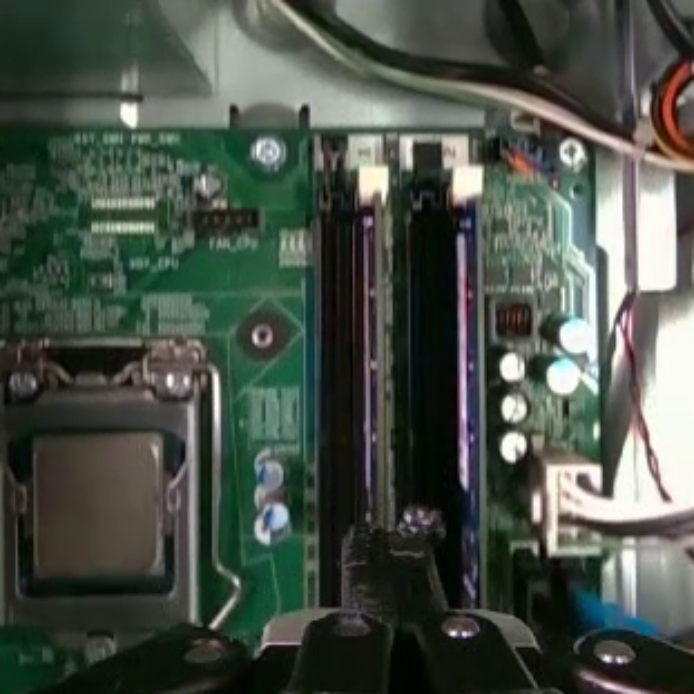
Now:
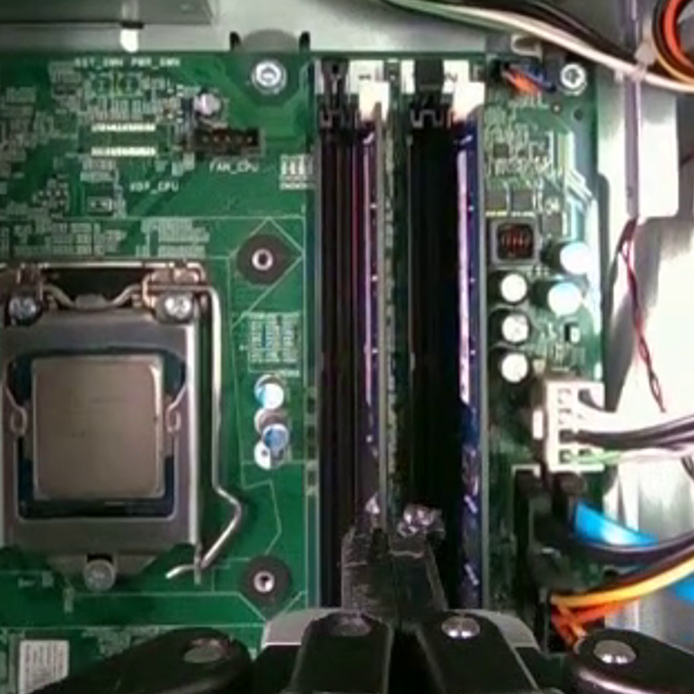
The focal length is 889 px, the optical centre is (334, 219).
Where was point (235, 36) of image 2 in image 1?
[234, 110]
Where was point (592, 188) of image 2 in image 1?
[590, 262]
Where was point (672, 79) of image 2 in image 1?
[671, 159]
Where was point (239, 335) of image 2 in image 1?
[239, 412]
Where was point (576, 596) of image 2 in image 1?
hidden
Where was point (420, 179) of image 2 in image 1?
[419, 254]
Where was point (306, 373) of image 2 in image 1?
[306, 450]
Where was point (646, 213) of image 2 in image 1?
[644, 286]
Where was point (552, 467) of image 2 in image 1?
[551, 550]
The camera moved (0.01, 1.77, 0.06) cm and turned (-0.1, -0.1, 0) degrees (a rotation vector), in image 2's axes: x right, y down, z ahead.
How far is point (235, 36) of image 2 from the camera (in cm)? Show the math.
Match in image 1: (234, 110)
Lens distortion: small
Corrected for the turn = (234, 110) rotated by (0.1, 0.1, 0) degrees = (236, 108)
Disparity in y = 108 - 36 = 72 px
Pixels from centre = 108 - 219 = -111 px
Depth = (focal length * move down - pixels from centre * move ahead) / disparity = (889 * 1.77 - (-111) * 0.06) / 72 = (1573.53 - (-6.66)) / 72 = 1580.19 / 72 = 21.9 cm
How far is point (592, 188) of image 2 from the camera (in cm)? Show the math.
Match in image 1: (590, 262)
Lens distortion: small
Corrected for the turn = (590, 262) rotated by (0.1, 0.1, 0) degrees = (592, 260)
Disparity in y = 260 - 188 = 72 px
Pixels from centre = 260 - 219 = 41 px
Depth = (focal length * move down - pixels from centre * move ahead) / disparity = (889 * 1.77 - 41 * 0.06) / 72 = (1573.53 - 2.46) / 72 = 1571.07 / 72 = 21.8 cm
